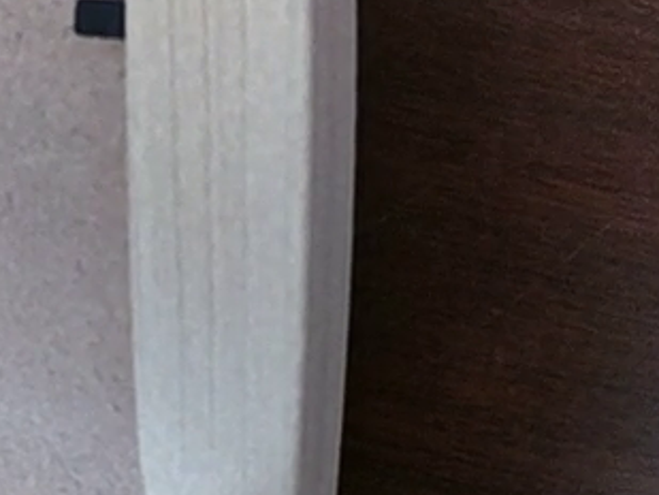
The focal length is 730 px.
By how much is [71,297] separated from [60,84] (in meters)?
0.03

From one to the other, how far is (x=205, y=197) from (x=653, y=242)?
0.06 m

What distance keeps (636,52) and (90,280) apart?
86mm

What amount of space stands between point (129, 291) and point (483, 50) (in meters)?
0.06

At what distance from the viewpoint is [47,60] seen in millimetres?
100

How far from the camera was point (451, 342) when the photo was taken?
0.10 metres

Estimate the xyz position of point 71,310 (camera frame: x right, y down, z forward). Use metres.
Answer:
(-0.040, 0.010, 0.107)

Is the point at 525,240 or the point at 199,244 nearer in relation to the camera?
the point at 199,244

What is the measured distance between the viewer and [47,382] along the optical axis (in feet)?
0.36

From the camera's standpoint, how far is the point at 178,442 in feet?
0.24

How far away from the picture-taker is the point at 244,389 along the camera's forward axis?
0.07 m

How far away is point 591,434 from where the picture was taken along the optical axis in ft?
0.34

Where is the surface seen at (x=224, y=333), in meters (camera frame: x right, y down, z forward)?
(-0.010, 0.008, 0.070)

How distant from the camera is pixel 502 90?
96 millimetres

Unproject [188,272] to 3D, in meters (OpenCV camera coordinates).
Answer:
(-0.014, 0.002, 0.069)

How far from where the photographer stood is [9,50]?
0.10 meters

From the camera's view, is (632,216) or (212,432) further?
(632,216)

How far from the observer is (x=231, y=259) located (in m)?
0.07

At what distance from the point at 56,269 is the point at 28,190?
0.52 inches

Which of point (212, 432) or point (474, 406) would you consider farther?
point (474, 406)

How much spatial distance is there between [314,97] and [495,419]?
0.199ft
